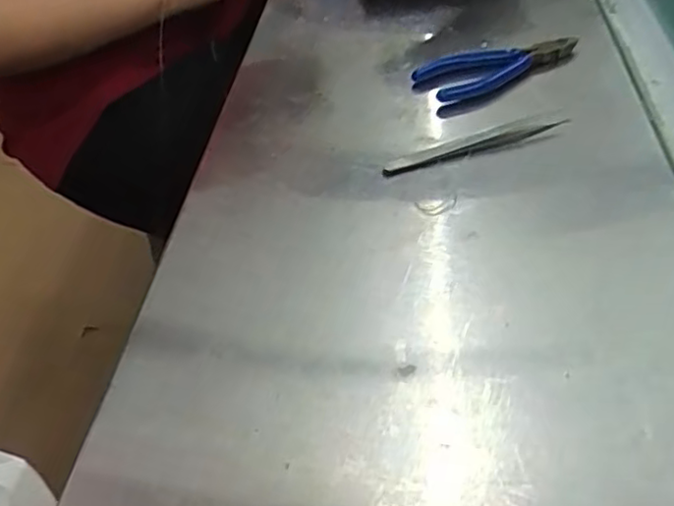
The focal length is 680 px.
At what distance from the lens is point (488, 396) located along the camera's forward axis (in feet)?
0.992

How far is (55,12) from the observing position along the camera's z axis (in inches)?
27.09

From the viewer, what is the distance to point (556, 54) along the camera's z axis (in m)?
0.505

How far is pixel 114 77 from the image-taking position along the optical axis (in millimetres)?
717

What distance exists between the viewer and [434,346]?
0.326m

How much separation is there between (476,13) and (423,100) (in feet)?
0.461

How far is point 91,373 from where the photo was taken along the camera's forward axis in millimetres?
1341

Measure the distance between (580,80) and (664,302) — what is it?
0.183 m

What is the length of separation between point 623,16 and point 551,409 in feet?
1.106

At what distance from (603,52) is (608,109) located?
85 millimetres

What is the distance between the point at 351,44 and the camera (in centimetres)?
63.7

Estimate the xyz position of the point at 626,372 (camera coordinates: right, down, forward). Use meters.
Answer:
(0.241, 0.100, 0.563)

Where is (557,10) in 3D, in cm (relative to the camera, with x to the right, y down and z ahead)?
(18.8, -20.7, 57.6)

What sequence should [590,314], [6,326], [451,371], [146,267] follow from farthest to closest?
[6,326], [146,267], [590,314], [451,371]

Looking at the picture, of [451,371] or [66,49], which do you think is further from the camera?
[66,49]

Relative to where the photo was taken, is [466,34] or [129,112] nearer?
[466,34]

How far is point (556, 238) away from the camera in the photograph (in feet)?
1.658

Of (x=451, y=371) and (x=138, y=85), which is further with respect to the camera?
(x=138, y=85)

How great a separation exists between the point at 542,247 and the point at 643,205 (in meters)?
0.079

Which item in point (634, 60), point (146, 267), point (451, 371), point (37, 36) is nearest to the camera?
point (451, 371)

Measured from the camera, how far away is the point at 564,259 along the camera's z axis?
0.518 meters

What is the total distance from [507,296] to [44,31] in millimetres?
526

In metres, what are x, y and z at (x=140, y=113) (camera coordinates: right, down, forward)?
(-0.206, -0.147, 0.714)
